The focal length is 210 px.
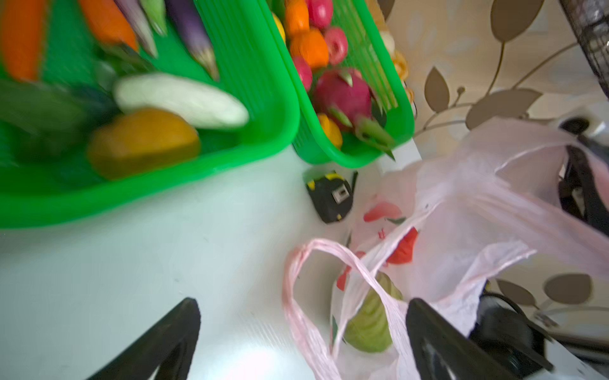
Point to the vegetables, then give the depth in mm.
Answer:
[178, 98], 213 mm

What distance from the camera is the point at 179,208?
0.237m

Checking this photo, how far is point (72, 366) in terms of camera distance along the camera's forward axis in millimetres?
169

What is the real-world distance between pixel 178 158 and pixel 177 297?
0.435ft

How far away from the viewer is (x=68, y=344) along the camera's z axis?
171 millimetres

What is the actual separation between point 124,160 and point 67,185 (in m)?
0.074

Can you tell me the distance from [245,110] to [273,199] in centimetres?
11.7

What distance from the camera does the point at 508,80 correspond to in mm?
477

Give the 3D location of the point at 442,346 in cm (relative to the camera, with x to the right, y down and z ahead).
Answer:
(4.6, 4.9, 7.1)

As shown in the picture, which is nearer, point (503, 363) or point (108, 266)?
point (108, 266)

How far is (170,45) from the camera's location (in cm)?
26.5

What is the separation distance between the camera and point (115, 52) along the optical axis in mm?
209

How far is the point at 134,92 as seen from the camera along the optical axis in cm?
19.8

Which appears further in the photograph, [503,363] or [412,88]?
[412,88]

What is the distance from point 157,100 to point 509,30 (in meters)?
0.677

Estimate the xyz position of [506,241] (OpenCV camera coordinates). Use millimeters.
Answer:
(207, 50, 216)

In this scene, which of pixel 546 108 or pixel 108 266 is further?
pixel 546 108

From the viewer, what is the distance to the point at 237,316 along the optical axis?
24.3 cm
